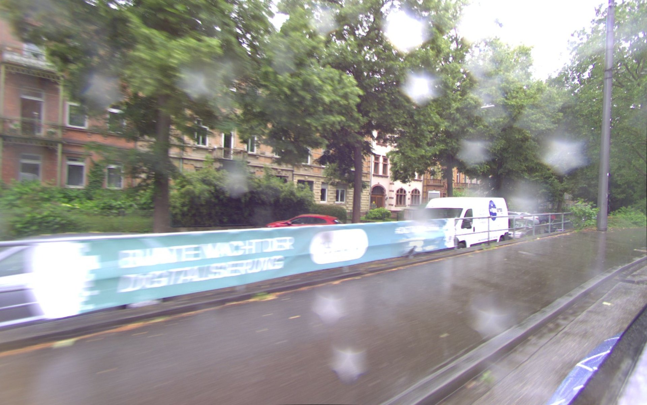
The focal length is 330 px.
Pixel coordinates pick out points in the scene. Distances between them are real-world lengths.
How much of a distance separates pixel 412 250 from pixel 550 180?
167ft

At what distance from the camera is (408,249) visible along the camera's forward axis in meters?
6.97

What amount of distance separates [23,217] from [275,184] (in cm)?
1292

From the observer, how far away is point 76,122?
2113 cm

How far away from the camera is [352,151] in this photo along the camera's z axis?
22193 millimetres

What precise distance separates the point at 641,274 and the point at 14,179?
26.8m

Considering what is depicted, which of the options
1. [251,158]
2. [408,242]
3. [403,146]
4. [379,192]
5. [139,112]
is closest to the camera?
[408,242]

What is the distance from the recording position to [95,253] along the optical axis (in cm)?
338

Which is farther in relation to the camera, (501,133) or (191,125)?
(501,133)

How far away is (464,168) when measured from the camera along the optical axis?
23459 millimetres

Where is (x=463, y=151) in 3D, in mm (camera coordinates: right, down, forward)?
(9968, -3132, 23132)

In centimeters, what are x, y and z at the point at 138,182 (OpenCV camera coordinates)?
(-601, -51, 1113)

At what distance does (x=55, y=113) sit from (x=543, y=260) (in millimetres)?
24938

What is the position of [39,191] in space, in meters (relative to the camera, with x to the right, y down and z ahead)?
(-12.53, -0.33, 15.00)

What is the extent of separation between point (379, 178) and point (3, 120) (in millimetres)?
33396

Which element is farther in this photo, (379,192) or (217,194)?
(379,192)

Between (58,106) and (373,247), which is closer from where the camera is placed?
(373,247)

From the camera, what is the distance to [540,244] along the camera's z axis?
10.1 m

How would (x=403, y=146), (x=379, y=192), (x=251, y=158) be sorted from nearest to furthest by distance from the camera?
(x=403, y=146) → (x=251, y=158) → (x=379, y=192)

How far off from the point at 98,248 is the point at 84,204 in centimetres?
1913

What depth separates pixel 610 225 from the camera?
1656 cm

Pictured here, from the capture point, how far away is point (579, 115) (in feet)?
92.2

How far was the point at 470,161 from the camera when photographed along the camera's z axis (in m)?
23.0
